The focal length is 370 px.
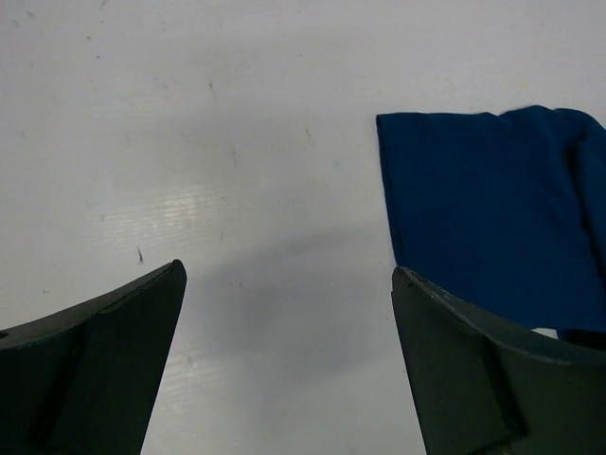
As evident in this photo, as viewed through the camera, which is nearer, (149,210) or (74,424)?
(74,424)

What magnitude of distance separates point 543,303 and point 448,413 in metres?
0.30

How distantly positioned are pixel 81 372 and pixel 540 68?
0.45m

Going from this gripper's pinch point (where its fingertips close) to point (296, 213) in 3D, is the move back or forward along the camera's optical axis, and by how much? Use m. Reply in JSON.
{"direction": "forward", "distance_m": 0.160}

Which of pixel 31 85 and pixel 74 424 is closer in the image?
pixel 74 424

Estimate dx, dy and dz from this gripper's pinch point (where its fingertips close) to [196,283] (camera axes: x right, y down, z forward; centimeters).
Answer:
(-7.7, 2.5, 14.1)

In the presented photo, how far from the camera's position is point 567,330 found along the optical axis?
1.101 ft

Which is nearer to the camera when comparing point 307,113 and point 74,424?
point 74,424

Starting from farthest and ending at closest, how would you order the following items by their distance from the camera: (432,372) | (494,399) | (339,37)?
(339,37) > (432,372) > (494,399)

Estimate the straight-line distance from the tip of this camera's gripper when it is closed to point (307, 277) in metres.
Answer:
0.16

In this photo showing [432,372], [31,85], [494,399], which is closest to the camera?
[494,399]

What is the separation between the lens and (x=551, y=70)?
0.37m

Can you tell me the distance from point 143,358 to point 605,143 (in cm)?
44.7

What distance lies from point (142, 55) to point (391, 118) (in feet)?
0.69

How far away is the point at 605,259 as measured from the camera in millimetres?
337

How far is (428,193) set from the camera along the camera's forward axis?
328 millimetres

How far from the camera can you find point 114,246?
10.97 inches

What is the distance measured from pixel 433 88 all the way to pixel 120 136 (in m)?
0.27

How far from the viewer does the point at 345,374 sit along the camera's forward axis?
31.4 centimetres

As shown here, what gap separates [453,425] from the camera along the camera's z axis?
89mm

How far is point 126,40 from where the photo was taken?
284 millimetres

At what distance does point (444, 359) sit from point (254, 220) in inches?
8.82

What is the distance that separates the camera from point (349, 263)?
1.041ft

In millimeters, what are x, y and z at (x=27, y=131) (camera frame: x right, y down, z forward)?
(-201, -72, 268)

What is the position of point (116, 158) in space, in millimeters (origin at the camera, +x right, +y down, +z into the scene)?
(-141, -54, 281)

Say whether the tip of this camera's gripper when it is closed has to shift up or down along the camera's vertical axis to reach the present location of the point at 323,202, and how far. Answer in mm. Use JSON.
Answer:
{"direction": "up", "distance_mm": 41}

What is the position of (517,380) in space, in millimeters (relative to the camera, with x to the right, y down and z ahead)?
(37, 26, 62)
